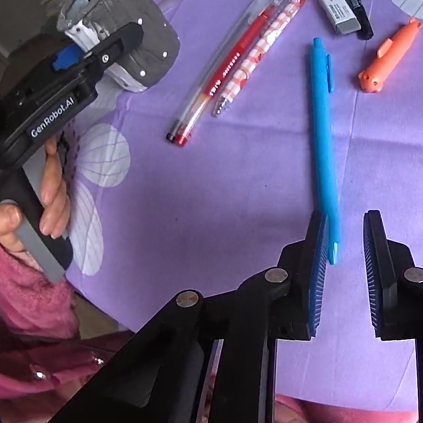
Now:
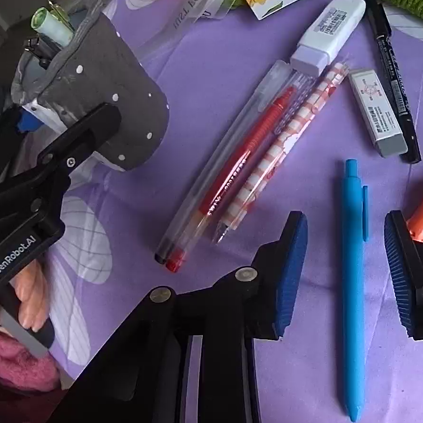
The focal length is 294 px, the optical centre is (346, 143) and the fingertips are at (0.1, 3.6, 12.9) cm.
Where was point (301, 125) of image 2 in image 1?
[280, 24]
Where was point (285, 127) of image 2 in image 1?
[267, 28]
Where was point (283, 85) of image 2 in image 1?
[266, 4]
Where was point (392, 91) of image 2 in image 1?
out of view
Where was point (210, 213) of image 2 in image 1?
[212, 94]
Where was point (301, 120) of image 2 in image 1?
[279, 21]
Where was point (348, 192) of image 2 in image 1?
[315, 58]
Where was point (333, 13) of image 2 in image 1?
out of view
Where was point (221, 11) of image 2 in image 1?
out of view
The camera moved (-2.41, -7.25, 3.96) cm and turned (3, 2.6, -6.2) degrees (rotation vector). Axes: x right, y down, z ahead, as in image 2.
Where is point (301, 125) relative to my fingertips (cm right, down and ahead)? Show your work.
In image 1: (280, 24)
Lens distortion: too large to triangulate
Depth ≈ 16.4 cm
Right of the camera = (x - centre x) × depth / focal length = (301 - 346) × 16.4 / 294 = -2.5 cm
Down from the camera = (y - centre y) × depth / focal length = (125 - 143) × 16.4 / 294 = -1.0 cm
Offset = (right, down, depth) - fingertips = (-2.5, -1.0, 16.4) - (0.1, 3.6, 12.9) = (-2.6, -4.6, 3.5) cm
Between the fingers? no
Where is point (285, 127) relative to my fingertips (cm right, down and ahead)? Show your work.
In image 1: (267, 28)
Lens distortion: too large to triangulate
Depth ≈ 16.5 cm
Right of the camera = (x - centre x) × depth / focal length = (285 - 346) × 16.5 / 294 = -3.4 cm
Down from the camera = (y - centre y) × depth / focal length = (127 - 143) × 16.5 / 294 = -0.9 cm
Offset = (right, down, depth) - fingertips = (-3.4, -0.9, 16.5) - (0.1, 3.6, 12.9) = (-3.5, -4.5, 3.6) cm
Between the fingers? no
